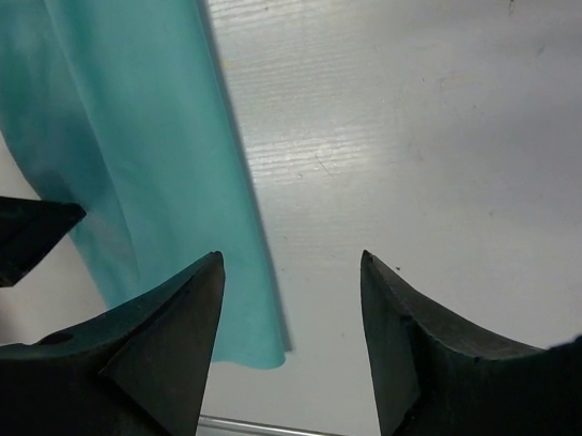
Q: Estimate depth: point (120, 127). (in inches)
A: 12.5 inches.
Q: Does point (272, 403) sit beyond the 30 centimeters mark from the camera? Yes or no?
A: Yes.
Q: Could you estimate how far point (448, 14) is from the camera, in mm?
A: Depth: 219 millimeters.
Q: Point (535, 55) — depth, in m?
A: Approximately 0.215 meters.
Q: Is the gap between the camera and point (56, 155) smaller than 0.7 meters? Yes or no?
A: Yes.
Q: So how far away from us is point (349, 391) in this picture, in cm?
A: Estimated at 39.1 centimeters.
